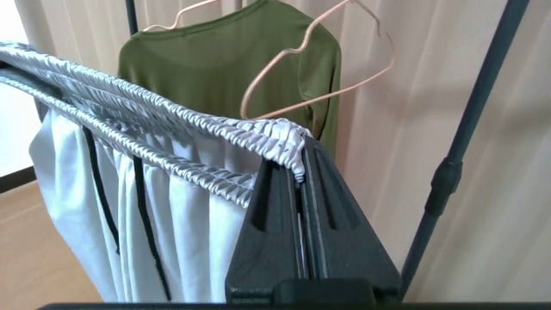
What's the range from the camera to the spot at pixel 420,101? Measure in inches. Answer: 23.2 inches
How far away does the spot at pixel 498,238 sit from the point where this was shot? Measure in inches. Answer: 25.5 inches
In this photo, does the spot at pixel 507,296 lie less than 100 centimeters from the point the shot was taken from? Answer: Yes
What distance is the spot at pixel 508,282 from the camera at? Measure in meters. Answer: 0.689 meters
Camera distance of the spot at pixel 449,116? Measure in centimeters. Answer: 57.9 centimeters
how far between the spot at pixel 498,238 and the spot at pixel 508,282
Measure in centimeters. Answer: 14.2 centimeters
